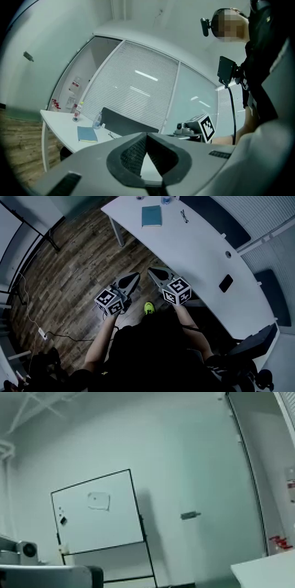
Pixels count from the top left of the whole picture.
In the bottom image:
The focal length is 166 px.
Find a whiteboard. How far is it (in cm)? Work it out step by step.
Location: (98, 513)
Opposite edges: (90, 481), (102, 549)
Size in pixels = √((102 - 90)² + (549 - 481)²) = 69 px
Physical size ≈ 86.8 cm
Depth = focal length · physical size / size in pixels = 166 · 86.8 / 69 = 208.8 cm
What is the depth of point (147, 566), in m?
2.132
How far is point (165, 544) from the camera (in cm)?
218.1
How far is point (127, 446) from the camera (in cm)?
220.3
